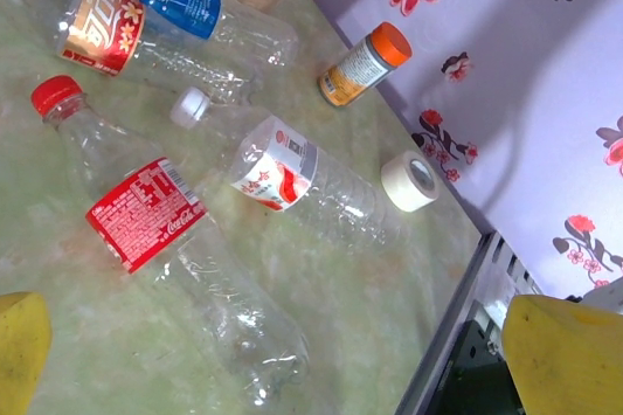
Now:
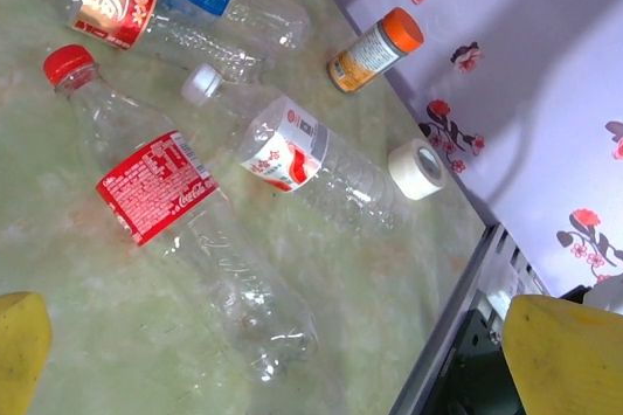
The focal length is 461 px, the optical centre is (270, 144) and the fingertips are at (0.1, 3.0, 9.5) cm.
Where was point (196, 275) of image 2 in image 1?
[187, 300]
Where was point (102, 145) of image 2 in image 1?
[91, 173]
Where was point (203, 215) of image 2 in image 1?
[193, 241]
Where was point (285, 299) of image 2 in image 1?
[276, 322]
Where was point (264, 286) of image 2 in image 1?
[256, 309]
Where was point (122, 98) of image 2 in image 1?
[110, 127]
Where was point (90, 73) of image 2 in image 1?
[78, 102]
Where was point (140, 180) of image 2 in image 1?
[129, 209]
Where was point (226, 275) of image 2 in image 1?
[217, 299]
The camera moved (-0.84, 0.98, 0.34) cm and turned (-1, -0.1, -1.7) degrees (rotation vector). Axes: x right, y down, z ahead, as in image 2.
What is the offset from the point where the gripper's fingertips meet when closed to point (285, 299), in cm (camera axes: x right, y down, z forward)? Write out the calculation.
Match in image 1: (276, 322)
Lens distortion: small
Without the rotation = (276, 322) rotated by (1, 0.1, 1.7) degrees = (272, 313)
Shift in y = 313 - 299 = 14 px
Pixels from centre = 313 - 144 = 169 px
Depth = (focal length * move down - pixels from centre * move ahead) / shift = (461 * 0.98 - 169 * 0.34) / 14 = (451.78 - 57.46) / 14 = 394.32 / 14 = 28.2 cm
Right of the camera = (x - centre x) * depth / focal length = (285 - 270) * 28.2 / 461 = 0.9 cm
Down from the camera = (y - centre y) * depth / focal length = (299 - 144) * 28.2 / 461 = 9.5 cm
From the fingertips = (right, down, depth) - fingertips = (0.9, 9.5, 28.2) - (0.1, 3.0, 9.5) = (0.8, 6.5, 18.7) cm
Between the fingers? no
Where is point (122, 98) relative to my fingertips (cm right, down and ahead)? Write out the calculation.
Match in image 1: (110, 127)
Lens distortion: small
Without the rotation = (110, 127) rotated by (1, 0.1, 1.7) degrees = (111, 114)
Shift in y = 114 - 98 = 16 px
Pixels from centre = 114 - 144 = -30 px
Depth = (focal length * move down - pixels from centre * move ahead) / shift = (461 * 0.98 - (-30) * 0.34) / 16 = (451.78 - (-10.2)) / 16 = 461.98 / 16 = 28.9 cm
Right of the camera = (x - centre x) * depth / focal length = (122 - 270) * 28.9 / 461 = -9.3 cm
Down from the camera = (y - centre y) * depth / focal length = (98 - 144) * 28.9 / 461 = -2.9 cm
From the fingertips = (right, down, depth) - fingertips = (-9.3, -2.9, 28.9) - (0.1, 3.0, 9.5) = (-9.4, -5.9, 19.4) cm
Between the fingers? no
